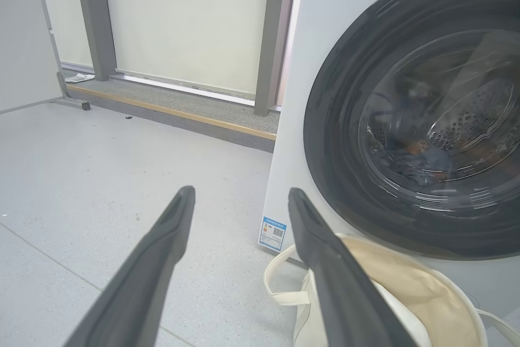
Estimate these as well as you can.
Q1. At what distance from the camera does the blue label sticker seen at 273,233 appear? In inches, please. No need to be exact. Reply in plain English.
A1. The z-distance from the camera to the blue label sticker seen at 273,233 is 24 in.

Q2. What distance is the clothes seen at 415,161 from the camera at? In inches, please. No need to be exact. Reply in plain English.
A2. The estimated depth of the clothes seen at 415,161 from the camera is 18 in.

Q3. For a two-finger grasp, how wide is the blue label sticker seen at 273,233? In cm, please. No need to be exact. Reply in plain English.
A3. A gripper closing on the blue label sticker seen at 273,233 needs an opening of about 6 cm.

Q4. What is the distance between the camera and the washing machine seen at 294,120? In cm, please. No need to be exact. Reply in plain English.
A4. The washing machine seen at 294,120 appears at a camera distance of 45 cm.

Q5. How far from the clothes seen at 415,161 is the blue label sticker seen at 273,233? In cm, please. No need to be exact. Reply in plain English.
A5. Going straight from the blue label sticker seen at 273,233 to the clothes seen at 415,161 covers 36 cm.

